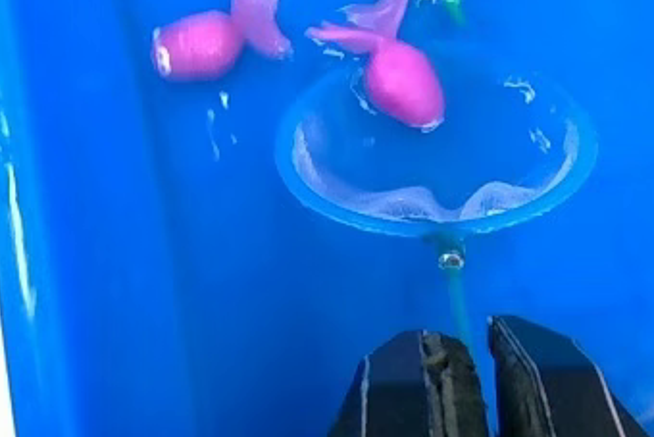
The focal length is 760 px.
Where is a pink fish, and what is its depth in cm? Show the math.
Pixel: (199, 45)
Edge pixels: (153, 46), (276, 9)
Size in pixels = √((276 - 153)² + (46 - 9)²) = 128 px
True size ≈ 3.3 cm
Depth = focal length · true size / size in pixels = 760 · 3.3 / 128 = 19.6 cm
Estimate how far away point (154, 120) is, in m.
0.188
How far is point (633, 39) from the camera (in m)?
0.206
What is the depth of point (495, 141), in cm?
18.3
